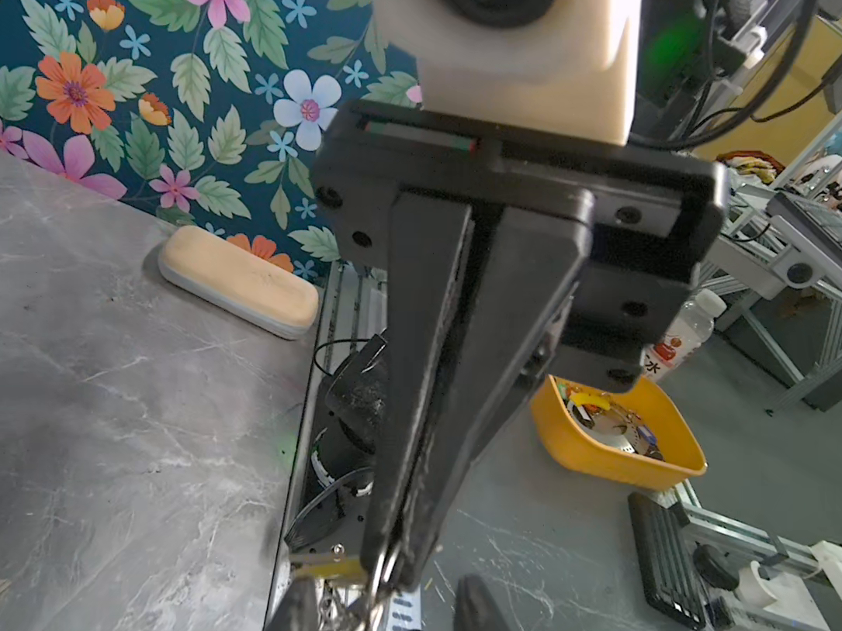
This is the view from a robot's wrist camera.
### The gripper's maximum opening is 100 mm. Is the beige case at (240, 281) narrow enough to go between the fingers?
yes

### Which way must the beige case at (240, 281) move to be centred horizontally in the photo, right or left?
right

